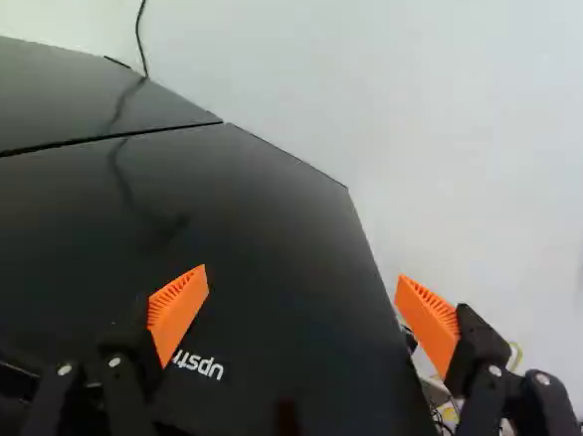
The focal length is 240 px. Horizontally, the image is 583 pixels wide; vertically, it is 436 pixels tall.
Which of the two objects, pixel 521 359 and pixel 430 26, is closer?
pixel 430 26

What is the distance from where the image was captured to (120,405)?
8.7 centimetres

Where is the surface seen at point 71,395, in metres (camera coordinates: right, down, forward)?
(-0.086, 0.070, 0.093)

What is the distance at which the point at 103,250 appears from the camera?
18.6 centimetres

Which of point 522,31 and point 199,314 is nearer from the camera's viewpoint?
point 199,314

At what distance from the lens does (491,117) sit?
731mm

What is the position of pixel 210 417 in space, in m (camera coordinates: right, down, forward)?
(-0.044, 0.108, 0.127)

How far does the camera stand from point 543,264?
903mm

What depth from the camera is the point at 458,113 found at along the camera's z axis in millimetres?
737

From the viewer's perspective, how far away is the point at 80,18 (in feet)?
2.426

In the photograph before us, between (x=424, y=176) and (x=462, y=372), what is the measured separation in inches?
33.34

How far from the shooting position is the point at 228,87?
0.781 m

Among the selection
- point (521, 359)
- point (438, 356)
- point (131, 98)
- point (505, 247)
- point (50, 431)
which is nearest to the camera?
point (50, 431)

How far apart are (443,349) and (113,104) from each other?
0.577 meters

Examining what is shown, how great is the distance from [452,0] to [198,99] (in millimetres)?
797

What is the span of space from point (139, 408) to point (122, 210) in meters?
0.193

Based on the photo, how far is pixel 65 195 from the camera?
215mm
